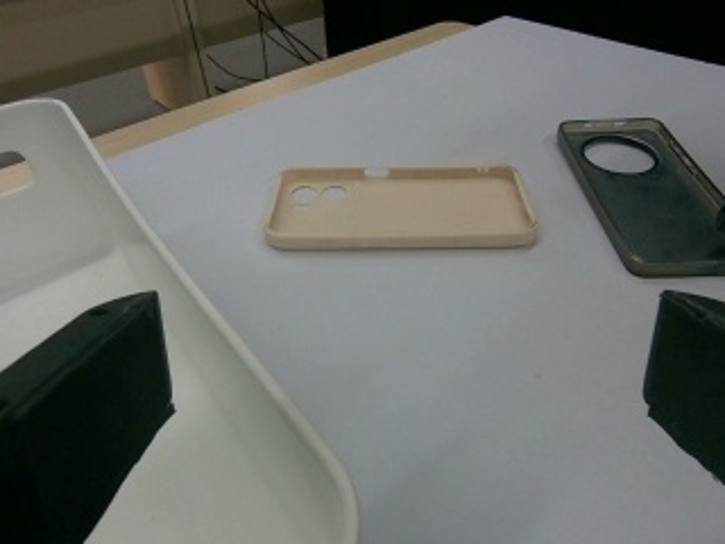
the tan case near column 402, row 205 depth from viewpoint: 33.4 cm.
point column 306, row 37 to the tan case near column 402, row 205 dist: 198.9 cm.
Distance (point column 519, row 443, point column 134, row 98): 242.0 cm.
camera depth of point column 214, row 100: 53.2 cm.
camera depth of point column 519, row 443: 20.3 cm.
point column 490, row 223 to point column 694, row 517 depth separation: 13.7 cm.
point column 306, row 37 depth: 206.6 cm.
